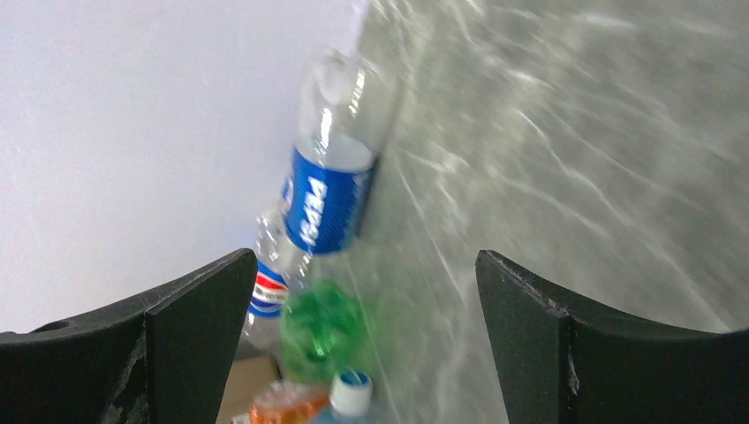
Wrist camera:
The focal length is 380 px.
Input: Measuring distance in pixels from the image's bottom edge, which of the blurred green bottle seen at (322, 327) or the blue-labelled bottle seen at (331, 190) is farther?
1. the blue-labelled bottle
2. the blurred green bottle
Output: 1
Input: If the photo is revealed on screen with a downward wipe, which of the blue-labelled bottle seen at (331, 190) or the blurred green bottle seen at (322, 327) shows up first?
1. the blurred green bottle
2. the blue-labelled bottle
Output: 2
